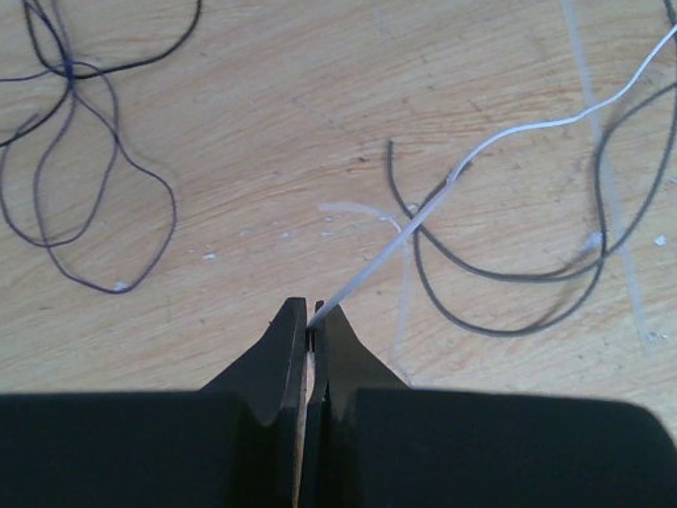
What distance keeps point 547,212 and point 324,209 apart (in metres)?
0.131

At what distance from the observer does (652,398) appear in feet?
0.987

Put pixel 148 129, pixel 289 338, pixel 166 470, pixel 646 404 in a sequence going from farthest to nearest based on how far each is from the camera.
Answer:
pixel 148 129
pixel 646 404
pixel 289 338
pixel 166 470

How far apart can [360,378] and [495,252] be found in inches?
9.48

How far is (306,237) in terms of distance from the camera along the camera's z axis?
0.325m

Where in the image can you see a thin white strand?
(416,216)

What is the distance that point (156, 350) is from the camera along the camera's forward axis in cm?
33.9

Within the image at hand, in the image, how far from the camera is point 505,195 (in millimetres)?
309

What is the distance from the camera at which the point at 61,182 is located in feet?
1.132

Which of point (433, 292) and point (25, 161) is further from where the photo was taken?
point (25, 161)

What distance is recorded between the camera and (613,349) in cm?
30.3

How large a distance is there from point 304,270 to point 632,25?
236 mm

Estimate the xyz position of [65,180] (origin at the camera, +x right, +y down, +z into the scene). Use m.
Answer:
(-0.189, -0.051, 0.345)

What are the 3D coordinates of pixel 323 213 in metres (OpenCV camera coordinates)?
(-0.010, -0.025, 0.323)

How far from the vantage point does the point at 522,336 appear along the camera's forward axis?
12.19 inches

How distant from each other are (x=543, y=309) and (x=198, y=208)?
0.222m

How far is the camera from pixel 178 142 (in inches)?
13.15

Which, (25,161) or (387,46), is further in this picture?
(25,161)
